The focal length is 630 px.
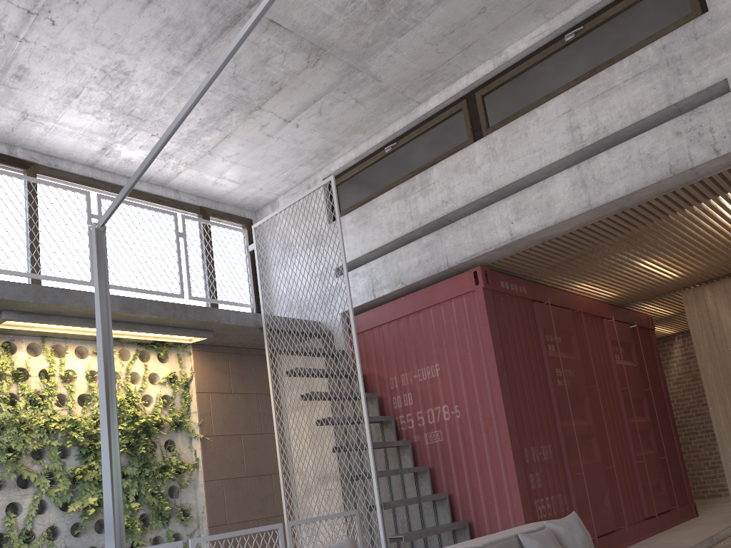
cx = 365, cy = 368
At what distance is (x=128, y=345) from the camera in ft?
22.5

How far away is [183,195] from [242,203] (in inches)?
32.8

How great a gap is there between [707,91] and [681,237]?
74.3 inches

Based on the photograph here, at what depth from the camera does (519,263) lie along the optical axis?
6.61 metres

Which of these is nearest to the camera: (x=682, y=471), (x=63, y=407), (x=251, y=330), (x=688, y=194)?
(x=688, y=194)

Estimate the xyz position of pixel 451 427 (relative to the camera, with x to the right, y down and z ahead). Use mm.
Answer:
(883, 611, 6423)

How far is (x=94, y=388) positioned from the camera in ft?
21.2

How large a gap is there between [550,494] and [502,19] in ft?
14.8

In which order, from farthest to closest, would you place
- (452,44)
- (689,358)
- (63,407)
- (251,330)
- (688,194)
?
(689,358), (251,330), (63,407), (452,44), (688,194)

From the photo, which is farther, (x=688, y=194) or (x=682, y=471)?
(x=682, y=471)

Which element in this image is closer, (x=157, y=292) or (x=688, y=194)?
(x=688, y=194)

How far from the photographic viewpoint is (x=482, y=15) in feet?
18.2

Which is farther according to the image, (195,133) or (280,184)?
(280,184)

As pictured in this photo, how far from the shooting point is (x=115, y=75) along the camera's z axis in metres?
5.65

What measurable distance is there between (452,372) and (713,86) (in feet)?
10.7

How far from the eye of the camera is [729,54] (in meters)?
4.68

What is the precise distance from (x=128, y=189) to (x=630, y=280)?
651 centimetres

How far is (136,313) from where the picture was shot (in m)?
5.92

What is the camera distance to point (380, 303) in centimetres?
729

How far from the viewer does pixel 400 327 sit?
696cm

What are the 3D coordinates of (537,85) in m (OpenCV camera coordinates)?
(1.62, -2.66, 5.90)

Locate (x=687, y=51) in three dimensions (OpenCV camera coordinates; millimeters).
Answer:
(2517, -2479, 4888)

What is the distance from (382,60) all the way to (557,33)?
5.30 feet
